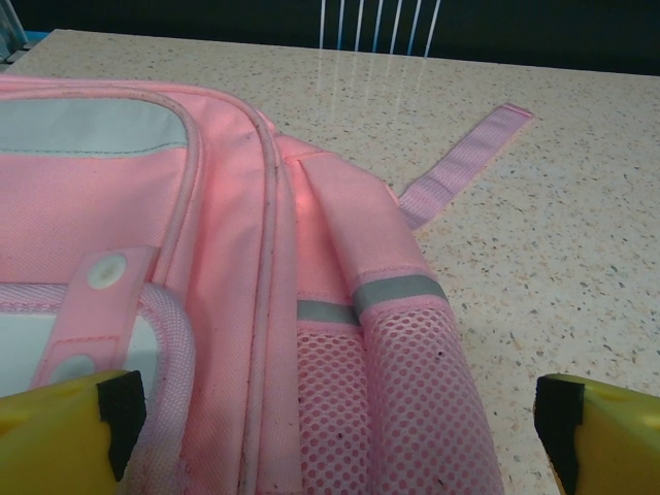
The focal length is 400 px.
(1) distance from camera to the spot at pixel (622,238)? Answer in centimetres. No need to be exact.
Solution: 24cm
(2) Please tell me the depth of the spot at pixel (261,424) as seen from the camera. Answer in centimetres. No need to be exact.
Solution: 11cm
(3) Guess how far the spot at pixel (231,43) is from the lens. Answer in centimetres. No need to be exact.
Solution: 39cm
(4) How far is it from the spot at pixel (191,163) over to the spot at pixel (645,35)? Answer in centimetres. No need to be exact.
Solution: 49cm
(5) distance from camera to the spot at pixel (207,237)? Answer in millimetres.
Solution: 149mm
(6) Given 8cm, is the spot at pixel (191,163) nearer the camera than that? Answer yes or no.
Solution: No
